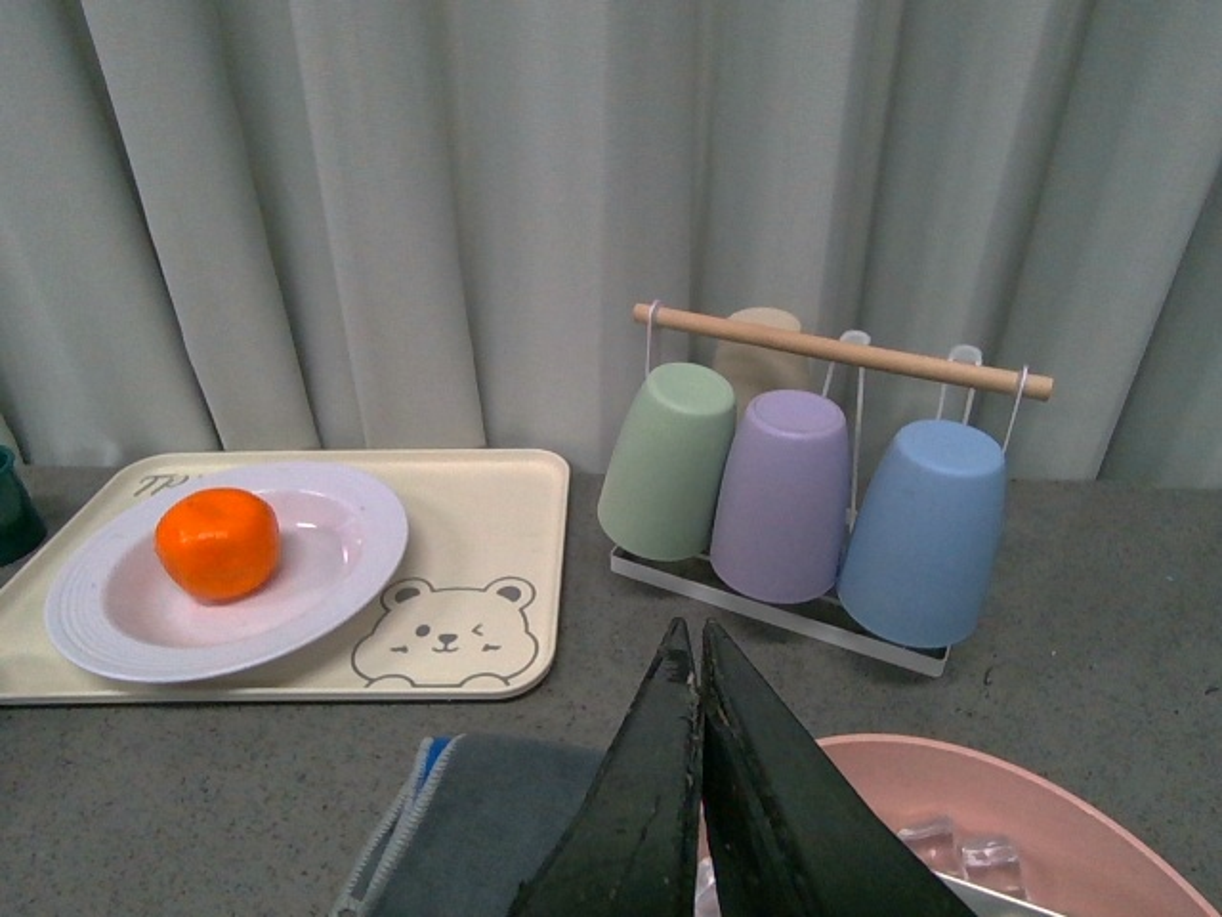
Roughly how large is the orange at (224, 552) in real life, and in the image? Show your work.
Physical span ~ 7.6 cm
Endpoints: (195, 493), (246, 595)
Span in the image = sqrt((246 - 195)**2 + (595 - 493)**2) = 114 px
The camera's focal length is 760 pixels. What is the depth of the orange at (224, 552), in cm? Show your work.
Distance from the camera = focal length * physical span / span in the image = 760 * 7.6 / 114 = 50.7 cm
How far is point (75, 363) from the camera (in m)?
0.620
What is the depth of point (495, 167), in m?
0.542
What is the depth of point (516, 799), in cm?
36.9
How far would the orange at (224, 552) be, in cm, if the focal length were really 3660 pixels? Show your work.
Distance from the camera = focal length * physical span / span in the image = 3660 * 7.6 / 114 = 244.0 cm
